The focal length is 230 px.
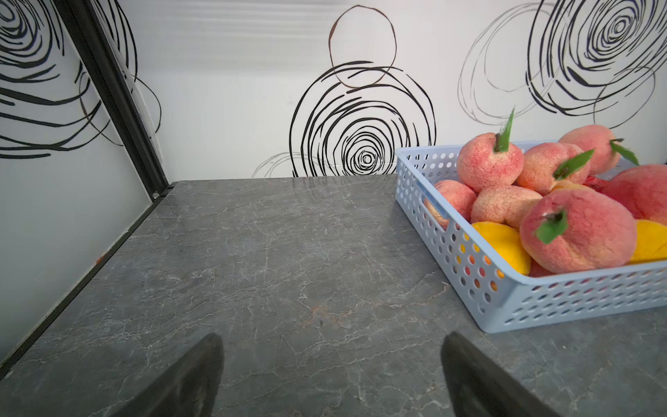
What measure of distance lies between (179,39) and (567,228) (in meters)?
0.56

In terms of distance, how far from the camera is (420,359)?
207 mm

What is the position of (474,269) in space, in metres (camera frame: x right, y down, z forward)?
(0.135, 0.053, 0.220)

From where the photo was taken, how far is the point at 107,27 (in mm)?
370

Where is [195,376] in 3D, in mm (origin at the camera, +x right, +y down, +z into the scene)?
(-45, 51, 77)

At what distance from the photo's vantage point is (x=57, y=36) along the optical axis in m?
0.32

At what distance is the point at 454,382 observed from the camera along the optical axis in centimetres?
8.5

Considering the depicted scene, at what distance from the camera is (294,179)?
0.47m

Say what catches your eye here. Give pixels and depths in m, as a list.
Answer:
- basket [541,299]: 0.196 m

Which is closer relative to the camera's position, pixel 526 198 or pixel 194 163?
pixel 526 198

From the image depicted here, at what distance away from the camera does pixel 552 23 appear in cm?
42.2

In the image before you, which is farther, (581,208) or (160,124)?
(160,124)

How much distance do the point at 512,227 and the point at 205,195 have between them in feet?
1.49

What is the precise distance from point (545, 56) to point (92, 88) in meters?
0.80

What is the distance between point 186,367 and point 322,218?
0.30m

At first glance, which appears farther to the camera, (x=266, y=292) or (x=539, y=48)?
(x=539, y=48)

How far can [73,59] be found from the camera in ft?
1.12

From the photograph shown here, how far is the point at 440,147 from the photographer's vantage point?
1.238ft
